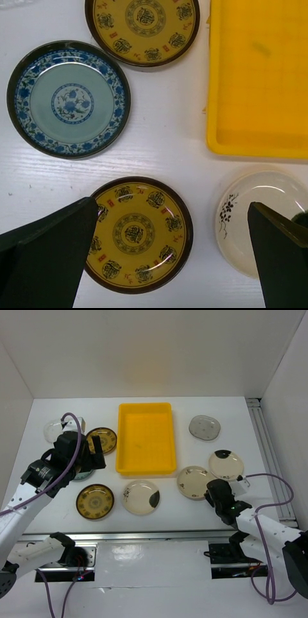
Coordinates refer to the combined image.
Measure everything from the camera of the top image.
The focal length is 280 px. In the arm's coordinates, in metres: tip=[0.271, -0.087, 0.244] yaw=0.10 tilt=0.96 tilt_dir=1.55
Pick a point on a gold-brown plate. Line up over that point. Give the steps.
Gold-brown plate: at (138, 234)
Spot straight below the gripper: (150, 197)
Error right in the image ≈ -0.016 m
Error up in the image ≈ -0.050 m
Image right, in the arm's axes = (cos(yaw), sin(yaw)) = (cos(0.10), sin(0.10)) = (0.995, 0.100)
Image up, in the arm's axes = (-sin(yaw), cos(yaw)) = (-0.100, 0.995)
Move = error right × image right + error up × image up = -0.016 × (0.995, 0.100) + (-0.050) × (-0.100, 0.995) = (-0.011, -0.051) m
Target = tip + move = (0.271, -0.087) + (-0.011, -0.051) = (0.260, -0.138) m
Distance to move = √((-0.011)² + (-0.051)²) = 0.052 m
Already lined up (within 0.02 m)? 0.052 ≥ 0.02, so no
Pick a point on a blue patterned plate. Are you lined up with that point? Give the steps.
Blue patterned plate: at (69, 98)
Spot straight below the gripper: (150, 197)
Error right in the image ≈ -0.108 m
Error up in the image ≈ 0.129 m
Image right, in the arm's axes = (cos(yaw), sin(yaw)) = (cos(0.10), sin(0.10)) = (0.995, 0.100)
Image up, in the arm's axes = (-sin(yaw), cos(yaw)) = (-0.100, 0.995)
Move = error right × image right + error up × image up = -0.108 × (0.995, 0.100) + 0.129 × (-0.100, 0.995) = (-0.120, 0.118) m
Target = tip + move = (0.271, -0.087) + (-0.120, 0.118) = (0.151, 0.031) m
Distance to move = √((-0.120)² + 0.118²) = 0.168 m
Lined up (within 0.02 m)? 0.168 ≥ 0.02, so no
